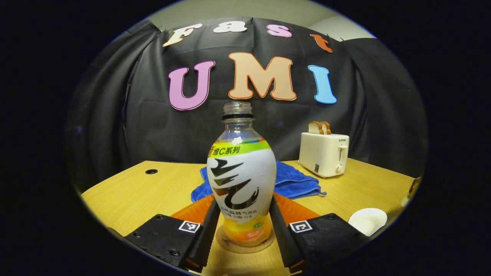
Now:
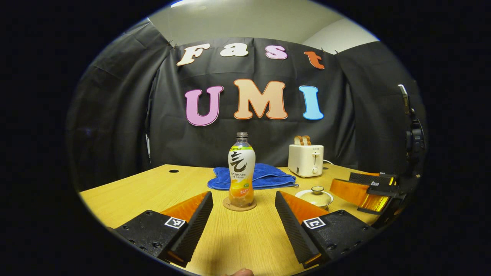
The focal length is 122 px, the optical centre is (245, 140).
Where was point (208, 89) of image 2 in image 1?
[196, 66]
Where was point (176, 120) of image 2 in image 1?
[157, 106]
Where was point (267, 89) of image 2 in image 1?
[270, 64]
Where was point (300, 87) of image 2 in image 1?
[309, 66]
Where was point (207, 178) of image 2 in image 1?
[193, 184]
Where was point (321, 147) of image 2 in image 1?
[347, 138]
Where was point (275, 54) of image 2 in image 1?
[278, 32]
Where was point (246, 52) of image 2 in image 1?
[244, 28]
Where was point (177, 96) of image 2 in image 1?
[160, 78]
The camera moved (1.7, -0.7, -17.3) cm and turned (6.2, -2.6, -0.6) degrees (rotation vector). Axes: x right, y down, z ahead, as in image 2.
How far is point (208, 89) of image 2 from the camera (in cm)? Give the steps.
Same point in image 1: (196, 66)
Lens distortion: too large to triangulate
Depth ≈ 73.8 cm
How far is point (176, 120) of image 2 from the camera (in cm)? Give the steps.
Same point in image 1: (157, 106)
Lens distortion: too large to triangulate
Depth ≈ 72.2 cm
